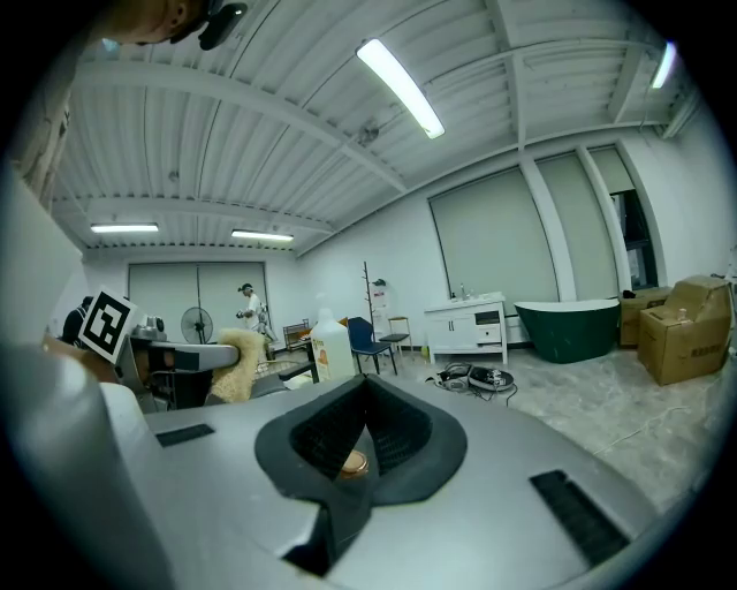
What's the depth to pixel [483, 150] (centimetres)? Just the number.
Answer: 176
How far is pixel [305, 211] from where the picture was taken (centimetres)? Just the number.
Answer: 309
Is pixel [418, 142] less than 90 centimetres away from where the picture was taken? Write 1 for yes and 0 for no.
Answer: 0
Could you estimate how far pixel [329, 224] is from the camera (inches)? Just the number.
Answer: 148
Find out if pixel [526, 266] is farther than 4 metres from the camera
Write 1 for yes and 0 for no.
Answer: 0
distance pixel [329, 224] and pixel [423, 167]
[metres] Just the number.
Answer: 2.29
